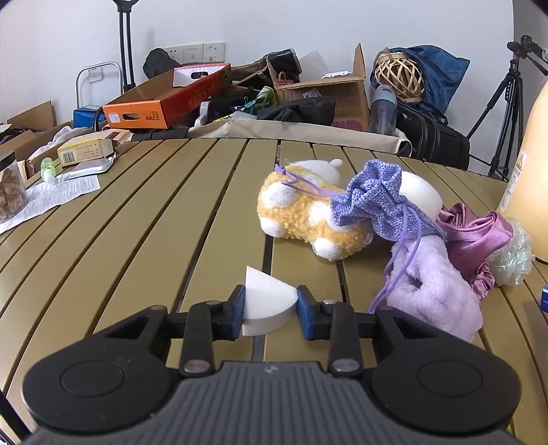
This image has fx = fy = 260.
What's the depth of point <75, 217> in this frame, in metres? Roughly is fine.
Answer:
0.25 m
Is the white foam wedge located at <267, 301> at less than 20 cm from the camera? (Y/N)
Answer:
Y
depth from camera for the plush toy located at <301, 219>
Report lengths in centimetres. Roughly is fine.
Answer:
20 cm
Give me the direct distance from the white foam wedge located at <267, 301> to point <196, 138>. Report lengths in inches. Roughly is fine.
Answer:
17 in
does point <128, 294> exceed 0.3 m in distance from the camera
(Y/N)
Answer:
N
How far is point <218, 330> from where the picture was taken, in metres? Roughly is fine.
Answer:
0.09 m
